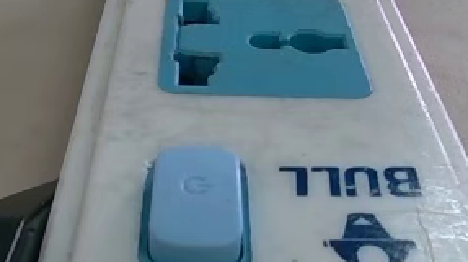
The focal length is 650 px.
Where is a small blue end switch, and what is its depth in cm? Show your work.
Location: (196, 218)
Edge pixels: (149, 210), (243, 210)
Size in pixels = 243 - 149 = 94 px
Physical size ≈ 1.1 cm
Distance = focal length * physical size / size in pixels = 650 * 1.1 / 94 = 7.6 cm
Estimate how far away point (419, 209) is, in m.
0.078
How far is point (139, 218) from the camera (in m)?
0.076
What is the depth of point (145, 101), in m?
0.094
